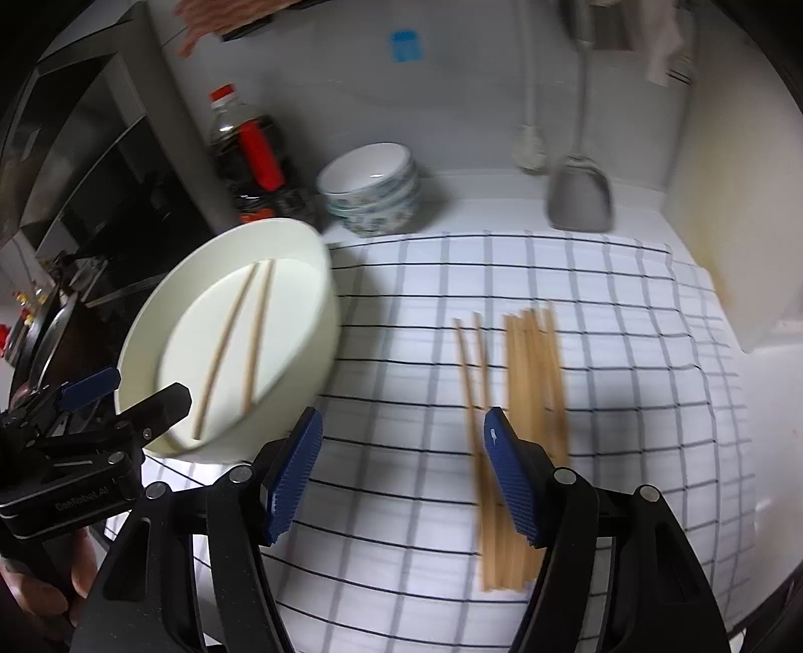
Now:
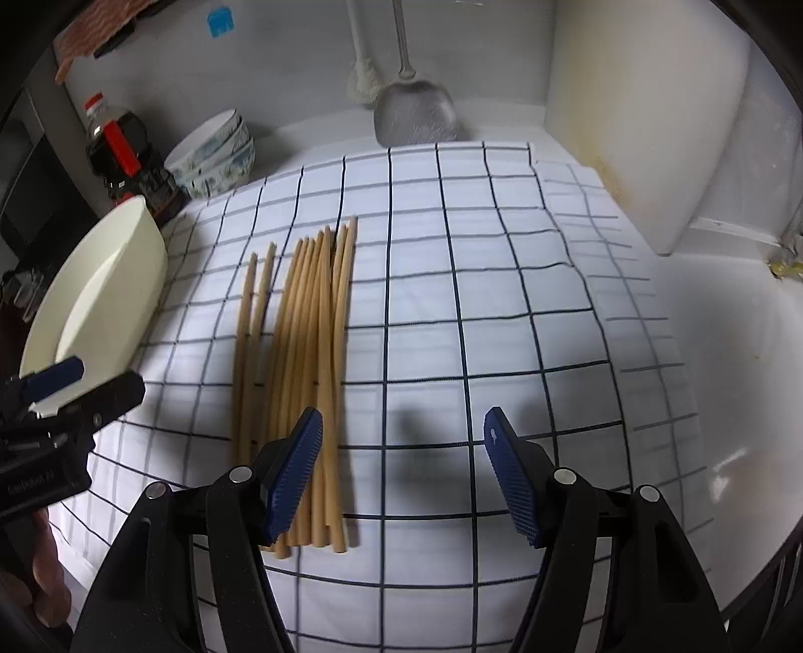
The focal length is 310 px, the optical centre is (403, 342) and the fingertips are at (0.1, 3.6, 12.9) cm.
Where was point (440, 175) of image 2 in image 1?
[611, 269]
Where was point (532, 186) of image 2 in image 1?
[671, 288]
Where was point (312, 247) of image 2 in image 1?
[520, 325]
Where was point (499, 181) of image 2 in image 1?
[650, 281]
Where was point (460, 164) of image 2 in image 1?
[624, 260]
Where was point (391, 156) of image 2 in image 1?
[571, 242]
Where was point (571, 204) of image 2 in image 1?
[694, 306]
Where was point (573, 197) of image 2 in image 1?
[695, 299]
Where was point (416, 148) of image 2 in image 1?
[591, 238]
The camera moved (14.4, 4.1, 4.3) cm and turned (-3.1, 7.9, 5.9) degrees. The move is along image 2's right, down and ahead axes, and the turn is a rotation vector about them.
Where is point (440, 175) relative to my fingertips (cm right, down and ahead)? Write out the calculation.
Match in image 1: (611, 269)
Lens distortion: too large to triangulate
Depth ≈ 26.3 cm
Right of the camera ≈ 3.6 cm
Down from the camera ≈ -15.9 cm
From the fingertips = (right, down, depth) - fingertips = (3.6, -15.9, 26.3) - (0.1, 3.6, 12.9) = (3.5, -19.5, 13.4) cm
Between the fingers? no
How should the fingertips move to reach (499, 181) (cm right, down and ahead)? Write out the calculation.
Match in image 1: (650, 281)
Lens distortion: too large to triangulate
Depth ≈ 25.4 cm
Right of the camera ≈ 9.1 cm
Down from the camera ≈ -15.2 cm
From the fingertips = (right, down, depth) - fingertips = (9.1, -15.2, 25.4) - (0.1, 3.6, 12.9) = (9.0, -18.8, 12.5) cm
Between the fingers? no
